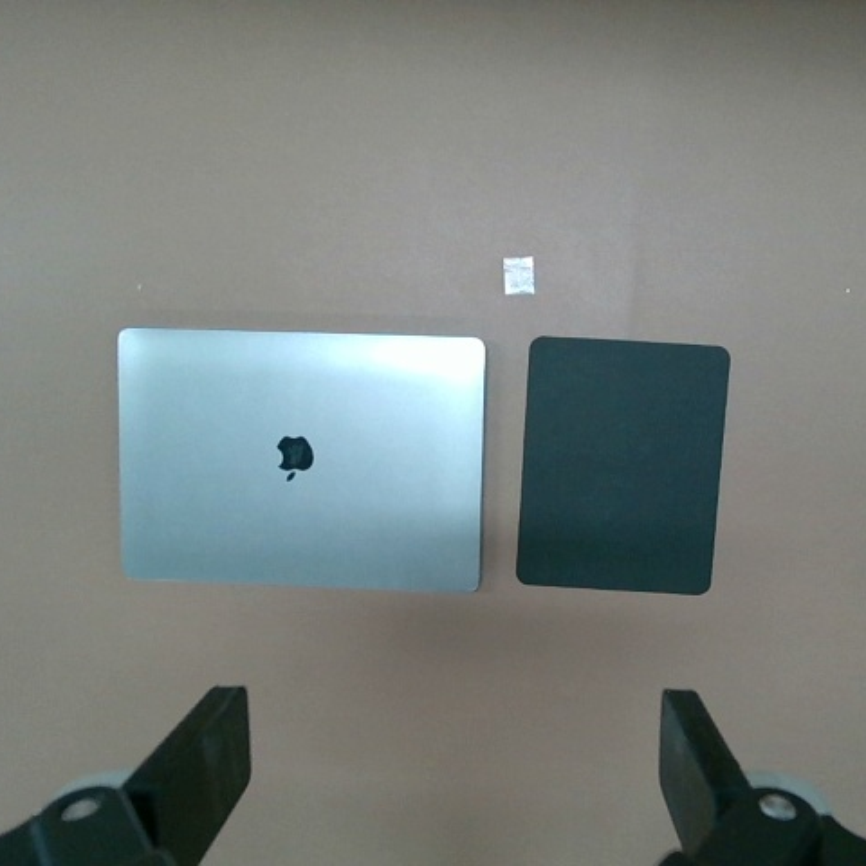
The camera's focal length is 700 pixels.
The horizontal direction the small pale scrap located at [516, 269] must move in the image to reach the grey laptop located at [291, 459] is left.
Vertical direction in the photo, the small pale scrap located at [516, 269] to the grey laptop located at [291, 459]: down.
